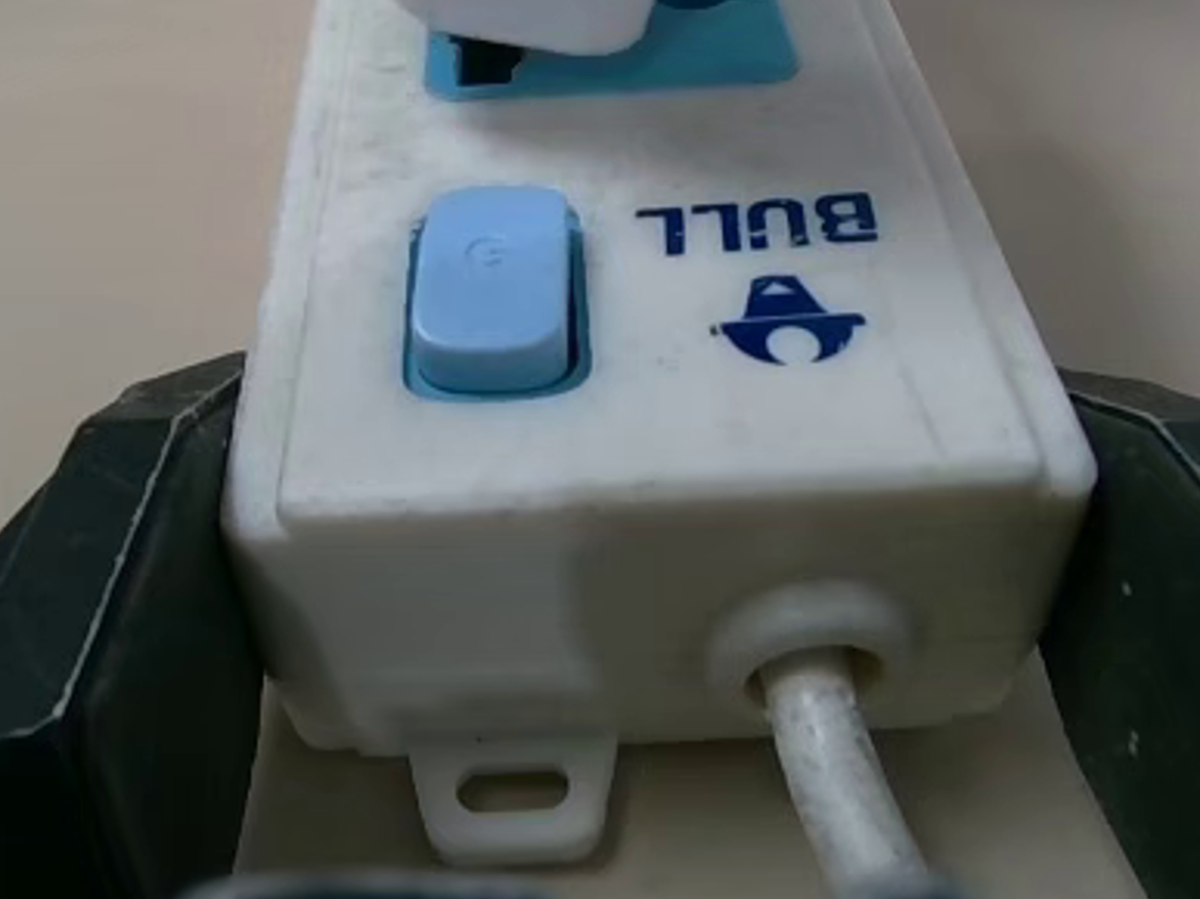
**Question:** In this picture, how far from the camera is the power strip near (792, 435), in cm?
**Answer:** 7.5 cm.

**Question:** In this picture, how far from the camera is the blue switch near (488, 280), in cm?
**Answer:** 8.2 cm.

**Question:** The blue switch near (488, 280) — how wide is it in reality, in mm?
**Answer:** 10 mm.

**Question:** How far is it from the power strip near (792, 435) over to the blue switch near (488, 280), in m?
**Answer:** 0.022 m.

